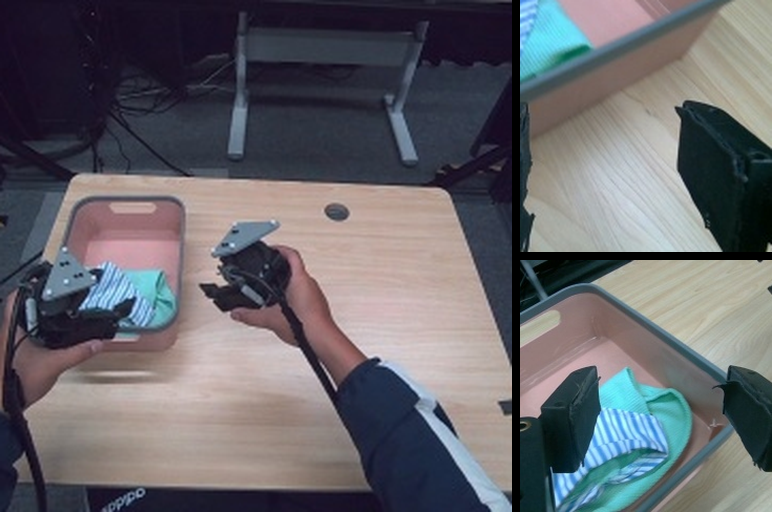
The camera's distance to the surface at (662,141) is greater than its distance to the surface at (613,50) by 3.4 inches.
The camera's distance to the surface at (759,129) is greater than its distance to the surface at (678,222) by 2.4 inches.
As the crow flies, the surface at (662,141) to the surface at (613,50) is 4.2 inches.
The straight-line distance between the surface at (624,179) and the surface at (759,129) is 5.1 inches.
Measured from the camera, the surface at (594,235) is 9.0 inches away.
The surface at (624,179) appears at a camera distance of 9.9 inches.
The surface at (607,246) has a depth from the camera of 9.0 inches.
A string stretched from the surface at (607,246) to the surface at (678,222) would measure 2.1 inches.
